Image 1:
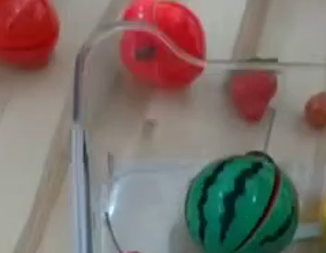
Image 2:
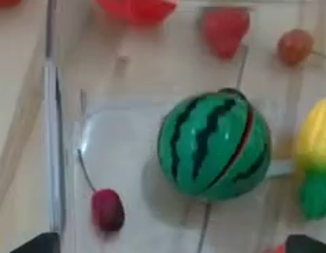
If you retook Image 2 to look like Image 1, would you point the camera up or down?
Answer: up
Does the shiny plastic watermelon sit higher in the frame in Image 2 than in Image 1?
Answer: yes
